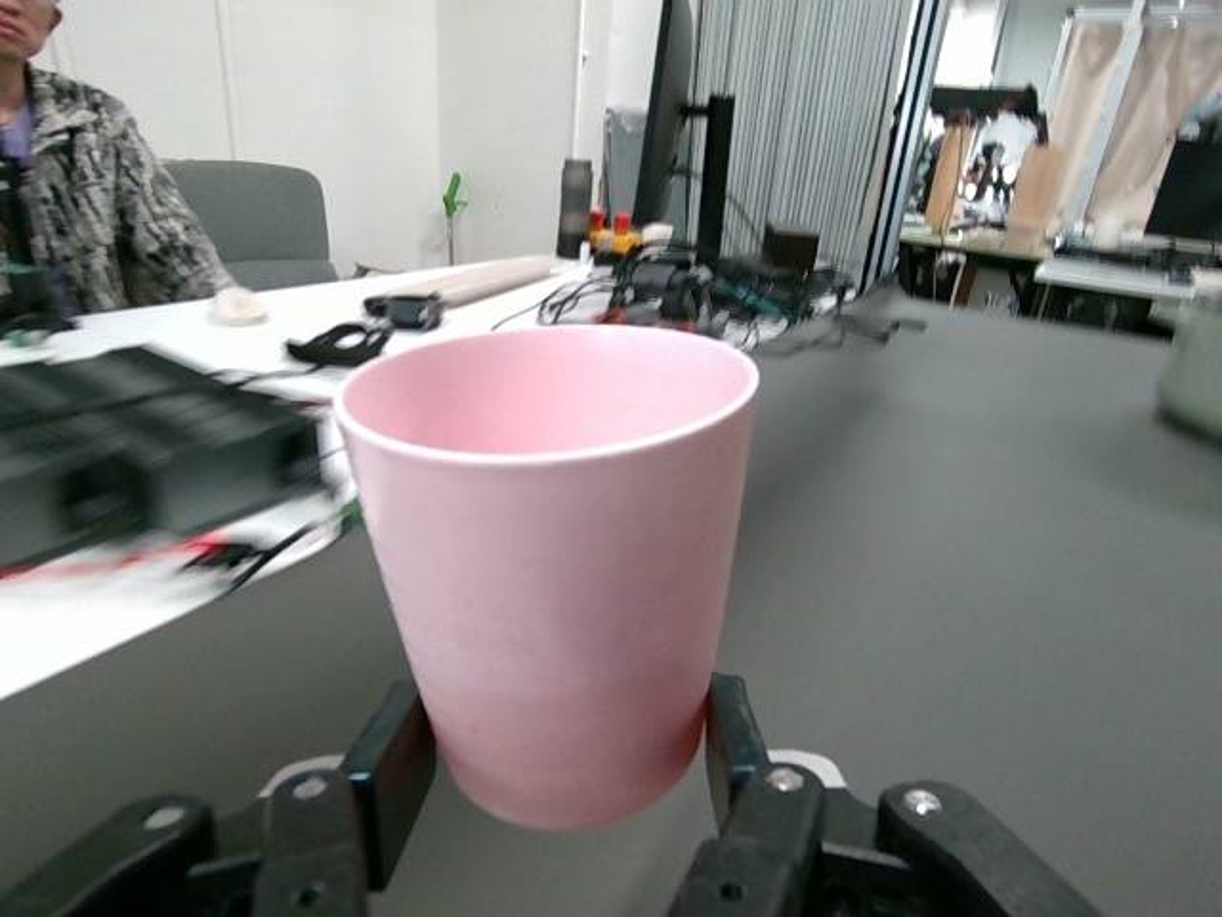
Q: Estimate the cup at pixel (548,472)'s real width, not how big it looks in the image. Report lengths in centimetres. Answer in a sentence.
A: A gripper closing on the cup at pixel (548,472) needs an opening of about 5.3 cm.
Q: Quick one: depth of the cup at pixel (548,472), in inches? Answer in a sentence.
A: In this image, the depth of the cup at pixel (548,472) is roughly 3.5 in.
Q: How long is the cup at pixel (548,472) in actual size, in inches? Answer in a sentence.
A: Measured end to end, the cup at pixel (548,472) is approximately 3.6 in.
